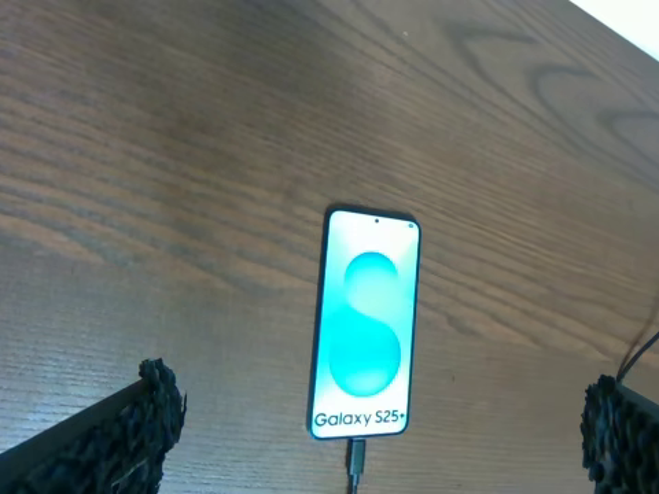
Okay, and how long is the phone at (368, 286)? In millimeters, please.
160
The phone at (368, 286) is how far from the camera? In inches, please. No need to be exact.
13
